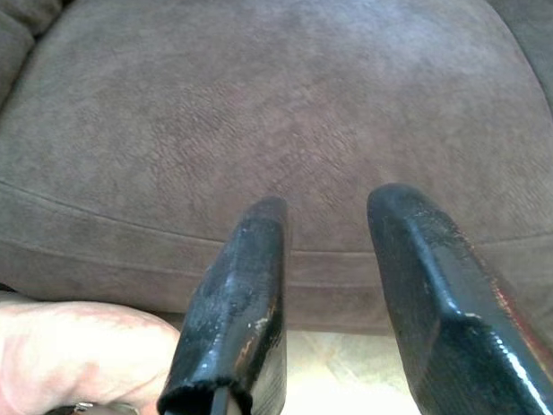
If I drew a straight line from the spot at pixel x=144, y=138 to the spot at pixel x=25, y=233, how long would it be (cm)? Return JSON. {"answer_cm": 11.1}
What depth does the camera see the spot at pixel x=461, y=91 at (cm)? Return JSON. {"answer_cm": 32.3}
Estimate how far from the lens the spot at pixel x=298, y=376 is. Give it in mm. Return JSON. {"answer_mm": 605}
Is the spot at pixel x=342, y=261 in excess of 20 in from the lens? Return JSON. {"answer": false}
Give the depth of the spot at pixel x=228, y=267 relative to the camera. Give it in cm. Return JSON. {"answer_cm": 6.2}
